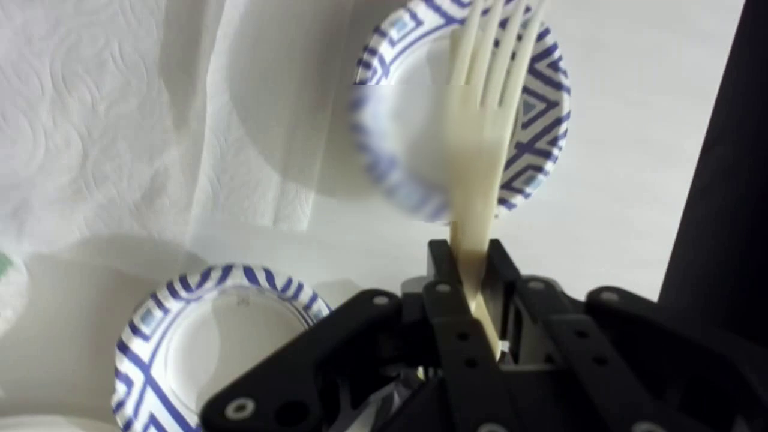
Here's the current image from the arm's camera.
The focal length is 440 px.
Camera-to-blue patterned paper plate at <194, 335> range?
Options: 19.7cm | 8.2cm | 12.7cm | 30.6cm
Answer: 30.6cm
